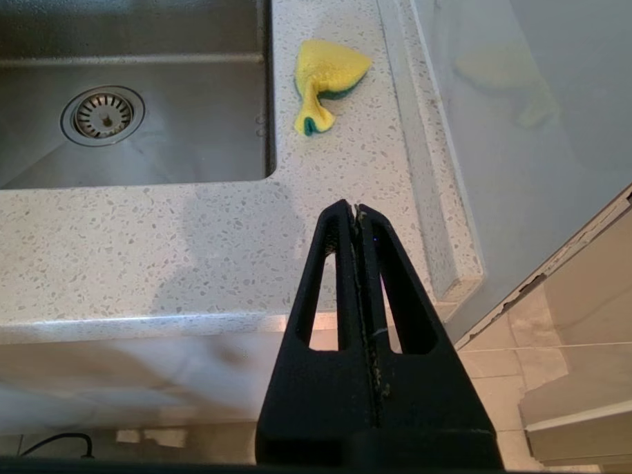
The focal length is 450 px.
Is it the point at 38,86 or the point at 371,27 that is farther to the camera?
the point at 38,86

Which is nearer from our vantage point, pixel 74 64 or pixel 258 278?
pixel 258 278

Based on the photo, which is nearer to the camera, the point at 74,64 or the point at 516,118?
the point at 516,118

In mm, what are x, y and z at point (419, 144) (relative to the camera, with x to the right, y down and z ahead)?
(75, -67, 319)

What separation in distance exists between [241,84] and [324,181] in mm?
411

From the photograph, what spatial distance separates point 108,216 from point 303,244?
137 mm

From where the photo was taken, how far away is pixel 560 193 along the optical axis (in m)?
0.190

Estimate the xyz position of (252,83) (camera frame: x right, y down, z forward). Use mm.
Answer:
(-97, -235, 677)

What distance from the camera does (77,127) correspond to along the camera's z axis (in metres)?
0.628

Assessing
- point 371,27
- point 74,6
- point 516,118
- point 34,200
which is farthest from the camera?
point 74,6

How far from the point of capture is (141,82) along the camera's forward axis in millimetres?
670

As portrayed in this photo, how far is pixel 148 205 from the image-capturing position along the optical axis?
313mm

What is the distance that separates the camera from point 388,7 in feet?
1.306

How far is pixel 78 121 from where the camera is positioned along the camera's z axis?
2.074 feet

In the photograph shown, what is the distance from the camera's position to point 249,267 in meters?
0.295

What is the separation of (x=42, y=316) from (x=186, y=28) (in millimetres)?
516

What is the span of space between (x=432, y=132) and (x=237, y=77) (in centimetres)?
46.0

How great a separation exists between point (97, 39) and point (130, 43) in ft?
0.148

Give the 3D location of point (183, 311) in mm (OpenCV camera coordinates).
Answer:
(-84, 48, 281)

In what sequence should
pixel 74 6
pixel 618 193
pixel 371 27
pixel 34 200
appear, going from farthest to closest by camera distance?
1. pixel 74 6
2. pixel 371 27
3. pixel 34 200
4. pixel 618 193

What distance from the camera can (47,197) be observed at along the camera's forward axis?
12.23 inches

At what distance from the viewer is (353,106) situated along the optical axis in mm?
368

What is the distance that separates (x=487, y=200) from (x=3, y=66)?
747 mm
